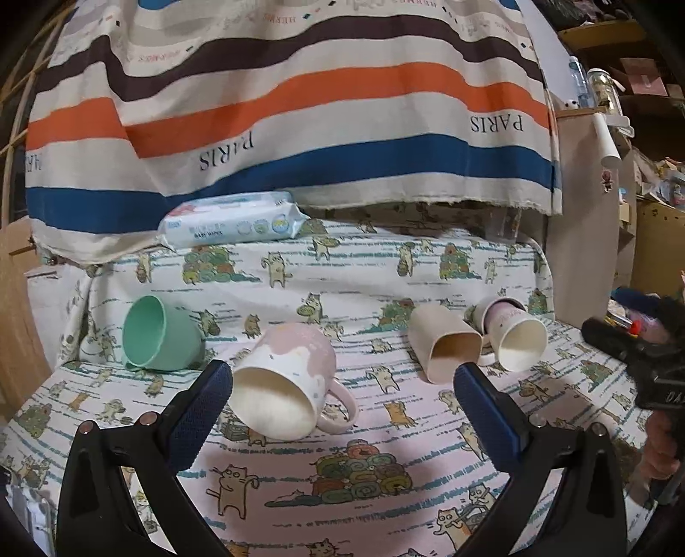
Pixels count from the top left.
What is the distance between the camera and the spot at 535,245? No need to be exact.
about 49cm
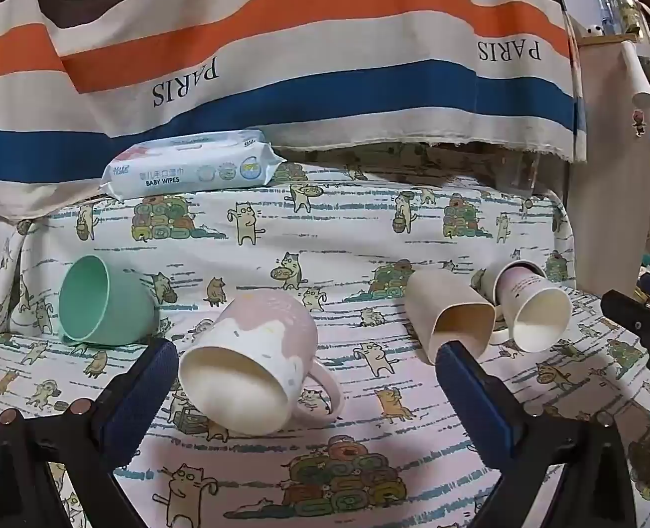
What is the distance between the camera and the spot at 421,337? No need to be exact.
about 29cm
